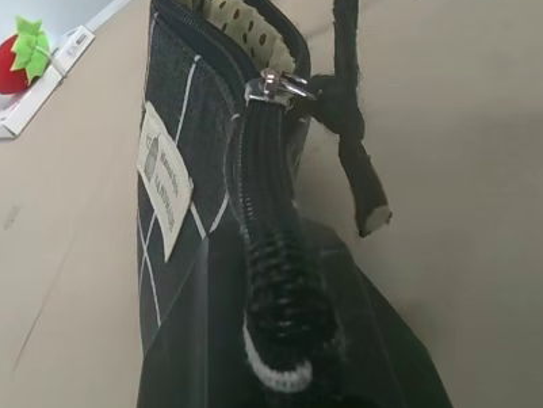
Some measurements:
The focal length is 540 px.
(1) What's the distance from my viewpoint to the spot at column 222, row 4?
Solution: 6.0 in
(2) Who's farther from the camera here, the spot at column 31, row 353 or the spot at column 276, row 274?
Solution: the spot at column 31, row 353
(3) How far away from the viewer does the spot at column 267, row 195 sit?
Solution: 2.9 in
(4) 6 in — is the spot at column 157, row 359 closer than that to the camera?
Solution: yes
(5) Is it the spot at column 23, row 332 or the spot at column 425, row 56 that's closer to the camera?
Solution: the spot at column 425, row 56
